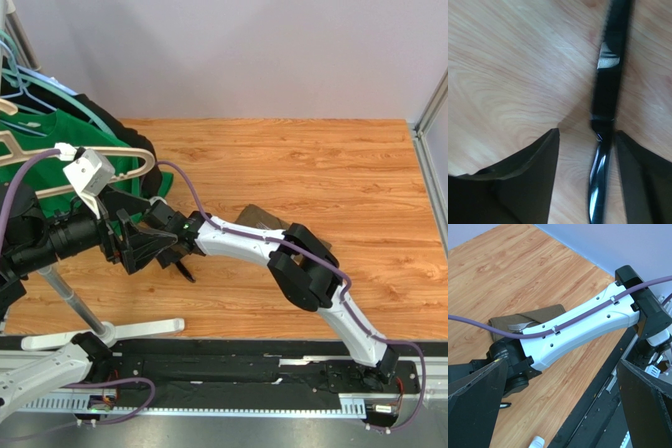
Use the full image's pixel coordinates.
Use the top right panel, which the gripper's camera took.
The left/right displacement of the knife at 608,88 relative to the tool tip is 14 millimetres right.
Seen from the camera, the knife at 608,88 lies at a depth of 141 millimetres.
